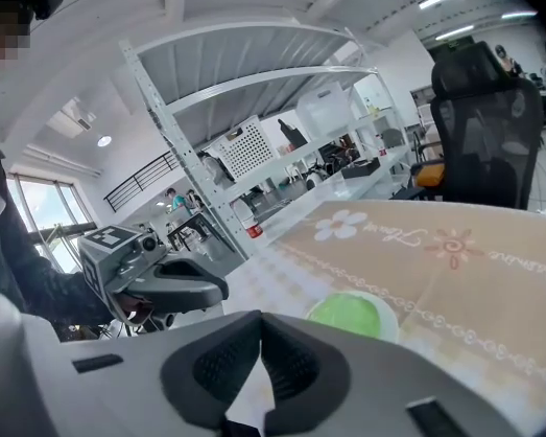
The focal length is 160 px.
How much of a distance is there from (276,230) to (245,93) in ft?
2.71

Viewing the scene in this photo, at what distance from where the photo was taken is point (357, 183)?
1061 mm

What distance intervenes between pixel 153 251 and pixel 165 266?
2.4 centimetres

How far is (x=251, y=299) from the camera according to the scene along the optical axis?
1.266 ft

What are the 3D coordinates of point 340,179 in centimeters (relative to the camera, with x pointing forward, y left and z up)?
(135.1, -60.0, 35.2)

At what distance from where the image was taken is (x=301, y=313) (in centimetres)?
27.6

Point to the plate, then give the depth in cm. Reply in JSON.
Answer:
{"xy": [387, 319], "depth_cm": 17.6}

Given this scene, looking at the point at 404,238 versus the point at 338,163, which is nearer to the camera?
the point at 404,238

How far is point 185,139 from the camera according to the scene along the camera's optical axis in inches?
20.59

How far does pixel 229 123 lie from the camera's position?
1062 millimetres

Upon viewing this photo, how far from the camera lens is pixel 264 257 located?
1.825ft

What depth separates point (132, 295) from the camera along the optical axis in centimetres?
11.5

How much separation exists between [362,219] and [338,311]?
1.122 ft

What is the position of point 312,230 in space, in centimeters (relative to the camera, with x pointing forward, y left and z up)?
(55.1, -14.0, -4.1)

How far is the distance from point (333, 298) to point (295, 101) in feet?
5.17

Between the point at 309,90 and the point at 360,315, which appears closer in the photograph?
the point at 360,315

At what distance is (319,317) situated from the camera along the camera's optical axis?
0.637 feet

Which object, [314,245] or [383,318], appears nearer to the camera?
[383,318]
